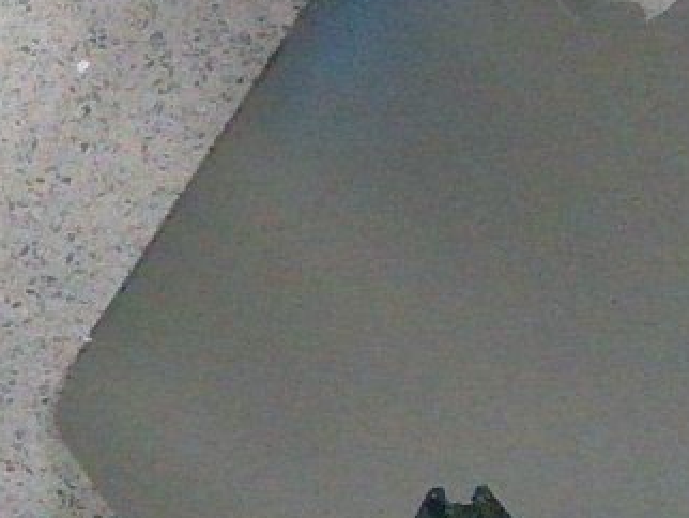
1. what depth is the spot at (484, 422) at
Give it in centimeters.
19.9 centimeters
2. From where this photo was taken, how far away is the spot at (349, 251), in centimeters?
22.1 centimeters
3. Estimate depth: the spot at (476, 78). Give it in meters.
0.226 meters
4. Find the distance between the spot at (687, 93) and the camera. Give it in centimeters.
20.5 centimeters
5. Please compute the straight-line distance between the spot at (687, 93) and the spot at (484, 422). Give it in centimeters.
9.2 centimeters
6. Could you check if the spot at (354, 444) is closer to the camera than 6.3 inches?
no
